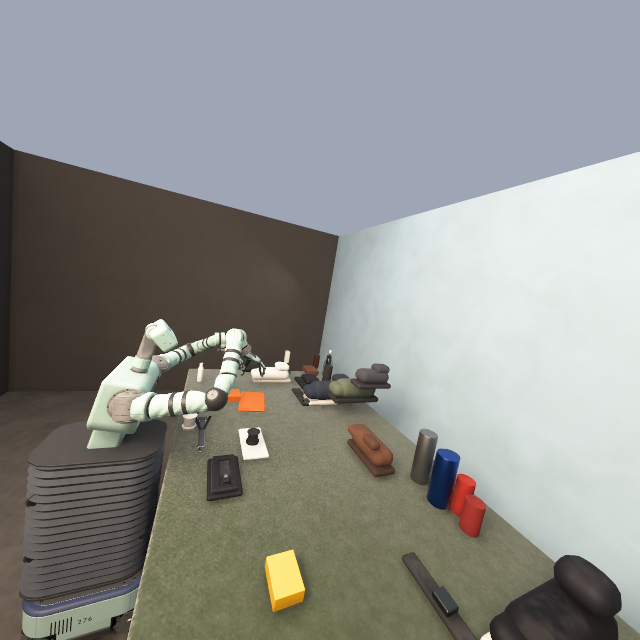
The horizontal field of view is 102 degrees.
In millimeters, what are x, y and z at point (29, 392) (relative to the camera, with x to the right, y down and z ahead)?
(-3222, 804, 2847)

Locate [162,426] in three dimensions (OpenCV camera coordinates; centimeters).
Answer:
(-79.8, 53.9, 130.0)

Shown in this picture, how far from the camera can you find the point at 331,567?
0.849 m

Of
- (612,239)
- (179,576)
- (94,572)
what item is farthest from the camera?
(612,239)

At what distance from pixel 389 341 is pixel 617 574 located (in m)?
1.860

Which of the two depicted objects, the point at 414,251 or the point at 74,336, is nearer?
the point at 414,251

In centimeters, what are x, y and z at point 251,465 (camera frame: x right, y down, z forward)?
(-33.4, 71.0, 125.3)

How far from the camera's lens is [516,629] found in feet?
2.150

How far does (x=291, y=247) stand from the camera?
3723mm

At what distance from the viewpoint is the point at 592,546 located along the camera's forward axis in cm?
119.6

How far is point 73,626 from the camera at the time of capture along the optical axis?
3.401ft

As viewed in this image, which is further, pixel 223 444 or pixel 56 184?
pixel 56 184

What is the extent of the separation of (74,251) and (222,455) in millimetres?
3066

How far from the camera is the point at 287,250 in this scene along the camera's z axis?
370.8 centimetres

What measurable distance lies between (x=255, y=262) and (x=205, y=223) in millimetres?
765

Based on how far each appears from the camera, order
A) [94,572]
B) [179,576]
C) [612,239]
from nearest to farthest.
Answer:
[179,576] → [94,572] → [612,239]

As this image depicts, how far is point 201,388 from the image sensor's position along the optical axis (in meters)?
1.983

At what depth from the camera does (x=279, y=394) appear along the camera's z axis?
2.104m

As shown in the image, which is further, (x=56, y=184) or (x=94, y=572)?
(x=56, y=184)

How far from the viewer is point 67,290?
2846 millimetres

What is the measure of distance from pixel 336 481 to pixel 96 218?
3559mm

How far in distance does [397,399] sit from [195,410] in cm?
197.3

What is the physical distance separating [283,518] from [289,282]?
311.5 cm
